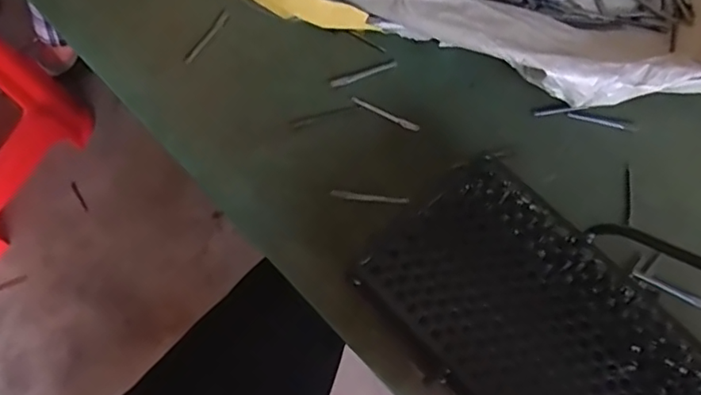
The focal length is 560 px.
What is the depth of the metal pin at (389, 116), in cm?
51.3
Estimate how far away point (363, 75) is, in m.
0.528
